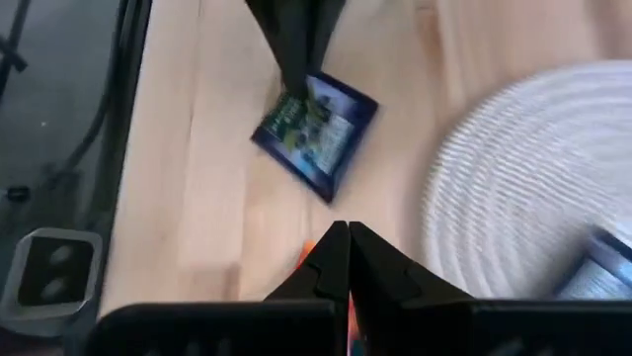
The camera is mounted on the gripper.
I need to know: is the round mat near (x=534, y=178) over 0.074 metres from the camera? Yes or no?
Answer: yes
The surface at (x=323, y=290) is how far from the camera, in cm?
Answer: roughly 6.1 centimetres
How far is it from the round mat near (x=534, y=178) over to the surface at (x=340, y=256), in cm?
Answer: roughly 14.7 centimetres
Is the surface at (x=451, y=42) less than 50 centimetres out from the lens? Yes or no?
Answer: yes
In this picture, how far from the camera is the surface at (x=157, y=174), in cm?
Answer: roughly 22.3 centimetres
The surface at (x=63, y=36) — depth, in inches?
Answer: roughly 59.2 inches
